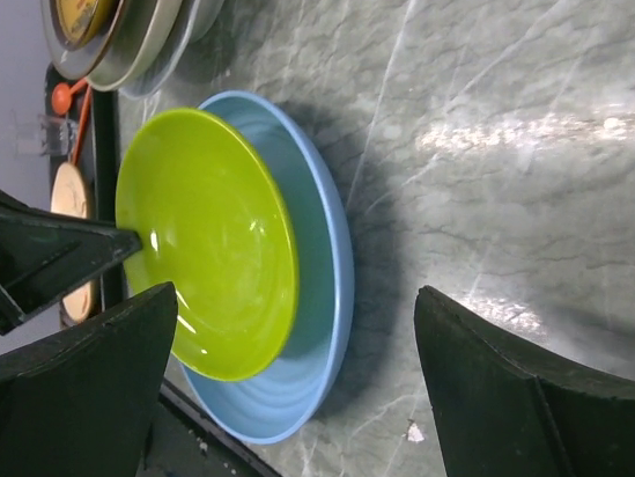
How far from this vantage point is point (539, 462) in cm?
6.7

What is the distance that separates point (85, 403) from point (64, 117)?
65.0 cm

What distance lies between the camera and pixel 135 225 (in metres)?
0.288

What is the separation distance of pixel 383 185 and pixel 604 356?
10.7cm

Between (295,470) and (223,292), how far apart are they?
116 mm

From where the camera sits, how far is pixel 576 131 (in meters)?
0.145

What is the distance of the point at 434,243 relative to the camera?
188 millimetres

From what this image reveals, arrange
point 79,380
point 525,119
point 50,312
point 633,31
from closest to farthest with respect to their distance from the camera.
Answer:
point 79,380 < point 633,31 < point 525,119 < point 50,312

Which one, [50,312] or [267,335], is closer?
[267,335]

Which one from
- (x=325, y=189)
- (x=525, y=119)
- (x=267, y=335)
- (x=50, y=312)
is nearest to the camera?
(x=525, y=119)

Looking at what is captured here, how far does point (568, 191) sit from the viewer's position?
14.8 cm

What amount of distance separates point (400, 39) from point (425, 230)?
0.270ft

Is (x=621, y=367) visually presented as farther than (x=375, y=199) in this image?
No

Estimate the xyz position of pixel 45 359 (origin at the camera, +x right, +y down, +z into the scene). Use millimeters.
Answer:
(-51, 23, 84)

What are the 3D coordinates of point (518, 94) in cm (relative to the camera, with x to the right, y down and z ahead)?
(7.0, -5.0, 15.8)

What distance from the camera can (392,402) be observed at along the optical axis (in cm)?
21.0

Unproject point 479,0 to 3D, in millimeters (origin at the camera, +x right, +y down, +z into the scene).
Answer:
(59, -87, 166)

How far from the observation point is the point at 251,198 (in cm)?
24.5

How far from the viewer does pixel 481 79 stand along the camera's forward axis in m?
0.168

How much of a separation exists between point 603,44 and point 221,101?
18.2cm

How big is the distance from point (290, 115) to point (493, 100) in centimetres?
12.0

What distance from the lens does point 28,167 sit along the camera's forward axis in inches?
26.73

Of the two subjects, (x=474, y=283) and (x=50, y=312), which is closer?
(x=474, y=283)
